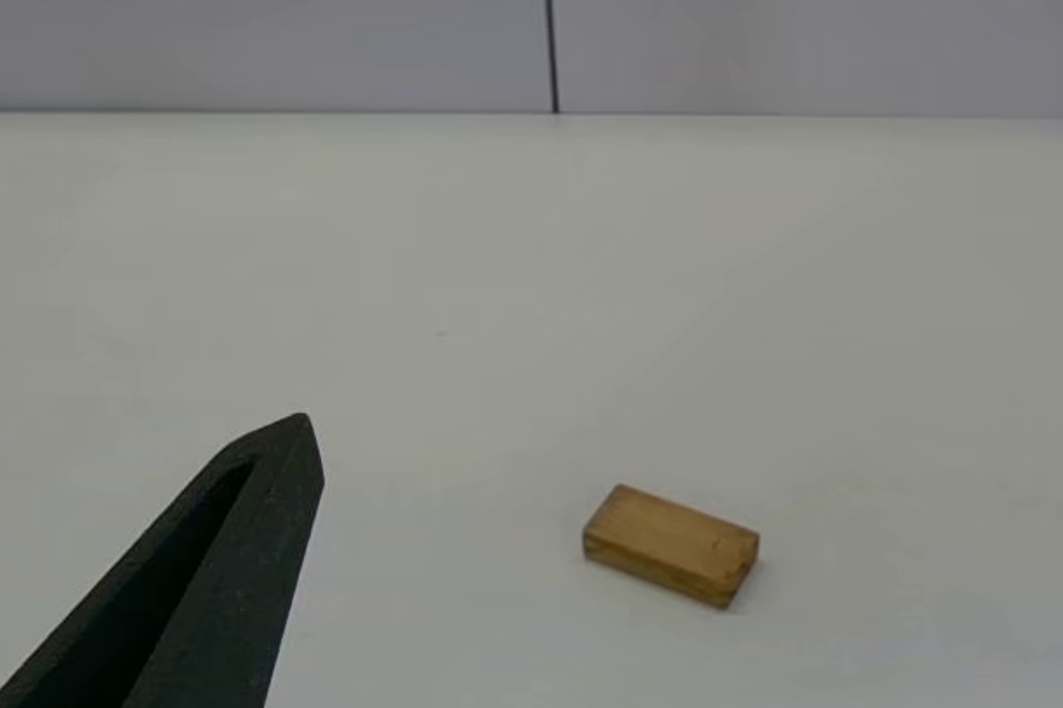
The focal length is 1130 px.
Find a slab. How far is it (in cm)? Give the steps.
Position in the image: (671, 545)
Edge pixels: (593, 514), (748, 575)
Size in pixels = √((748 − 593)² + (575 − 514)²) = 167 px
Actual size ≈ 6.7 cm
Distance = focal length × actual size / size in pixels = 1130 × 6.7 / 167 = 45.3 cm
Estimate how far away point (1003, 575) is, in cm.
44.2
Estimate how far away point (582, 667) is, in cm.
40.9
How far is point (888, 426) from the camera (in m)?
0.514
